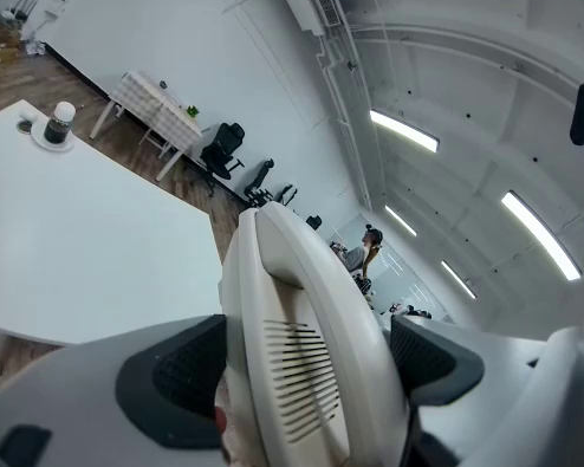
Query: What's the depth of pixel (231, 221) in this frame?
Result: 113.5 in.
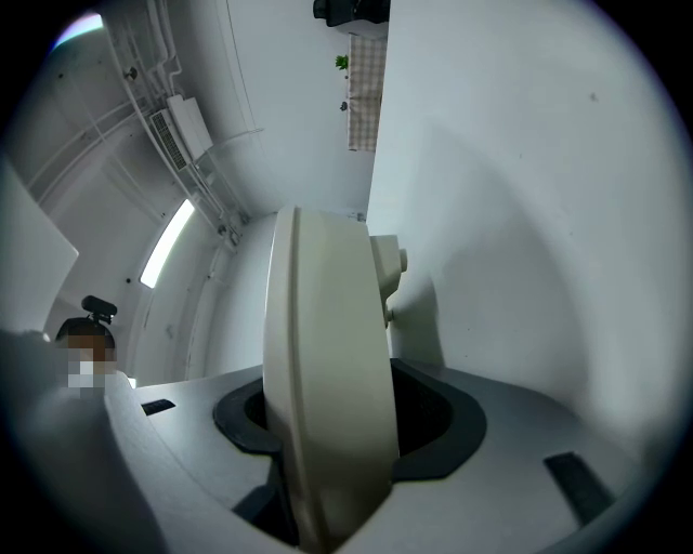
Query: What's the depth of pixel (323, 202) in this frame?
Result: 123.2 in.
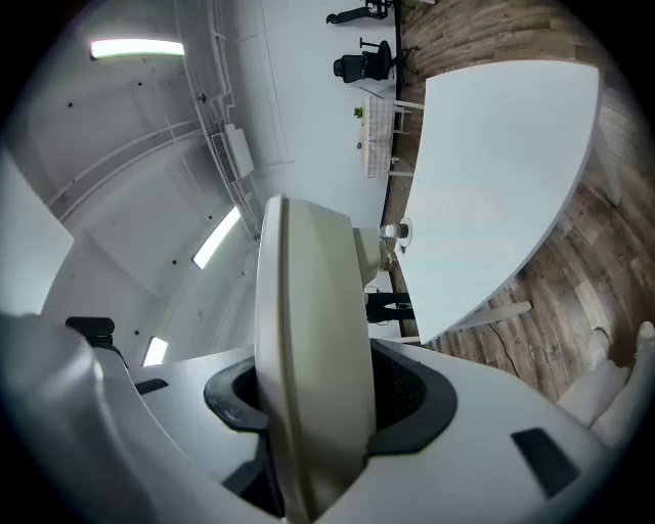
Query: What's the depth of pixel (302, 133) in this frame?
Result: 91.7 in.
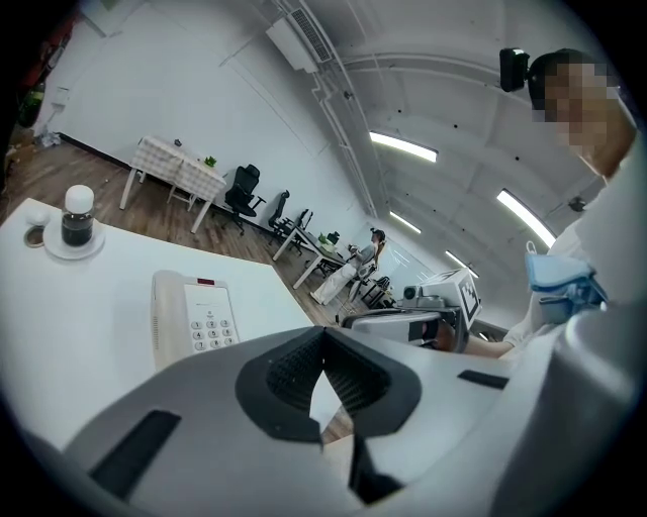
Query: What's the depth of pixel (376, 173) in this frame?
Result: 155.7 in.
